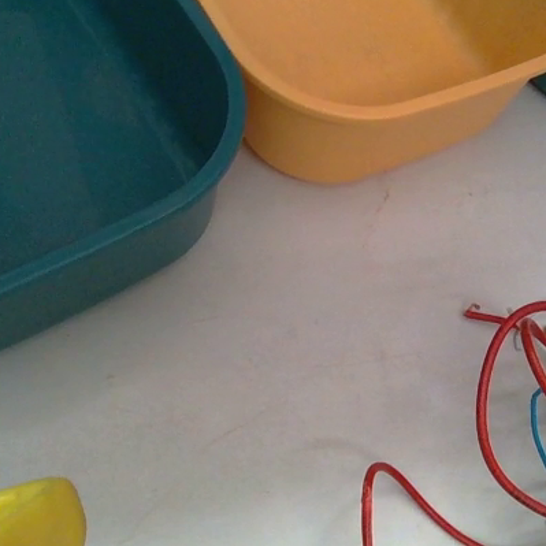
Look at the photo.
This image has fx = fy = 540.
Query: Were the photo reflected across its horizontal midline, where would the dark teal bin @ (x=74, y=103) end up, right or left?
Result: left
Query: Which side edge of the image, right or left, would the dark teal bin @ (x=74, y=103) reach if pushed sideways along the longest route out?
Result: right
